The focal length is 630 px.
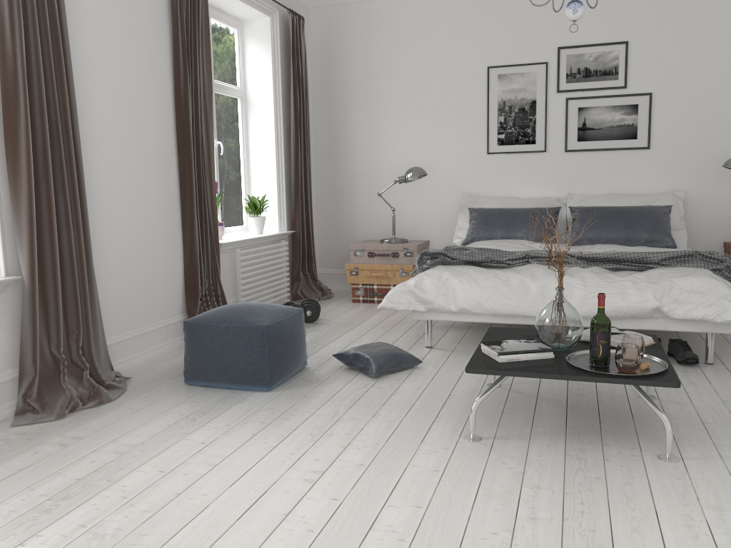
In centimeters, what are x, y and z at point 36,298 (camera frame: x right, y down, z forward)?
(-158, 12, 303)

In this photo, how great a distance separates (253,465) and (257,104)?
4.14 meters

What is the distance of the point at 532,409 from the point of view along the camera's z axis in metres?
3.03

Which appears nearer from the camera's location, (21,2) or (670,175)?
(21,2)

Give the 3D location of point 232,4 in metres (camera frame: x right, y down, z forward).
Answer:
(-1.11, -2.25, 5.29)

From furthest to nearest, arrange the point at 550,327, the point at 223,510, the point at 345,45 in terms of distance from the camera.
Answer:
the point at 345,45 → the point at 550,327 → the point at 223,510

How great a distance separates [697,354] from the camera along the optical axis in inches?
154

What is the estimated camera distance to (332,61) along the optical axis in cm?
643

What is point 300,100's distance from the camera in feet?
19.6

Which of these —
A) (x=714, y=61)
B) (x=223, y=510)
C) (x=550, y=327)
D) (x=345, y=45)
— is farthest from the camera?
(x=345, y=45)

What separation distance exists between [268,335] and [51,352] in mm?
1083

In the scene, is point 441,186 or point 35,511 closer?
point 35,511

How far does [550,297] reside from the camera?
3.80 meters

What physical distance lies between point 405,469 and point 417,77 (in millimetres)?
4625

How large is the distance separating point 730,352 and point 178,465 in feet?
11.0

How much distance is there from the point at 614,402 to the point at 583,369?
2.26ft

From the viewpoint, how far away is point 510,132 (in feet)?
19.6

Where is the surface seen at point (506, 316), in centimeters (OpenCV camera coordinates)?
(88, 26, 395)

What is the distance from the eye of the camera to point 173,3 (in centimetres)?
420

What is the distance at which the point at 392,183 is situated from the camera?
6.41 metres

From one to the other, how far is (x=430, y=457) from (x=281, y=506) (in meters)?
0.65

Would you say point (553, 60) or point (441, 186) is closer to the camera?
point (553, 60)

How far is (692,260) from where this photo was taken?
12.8ft
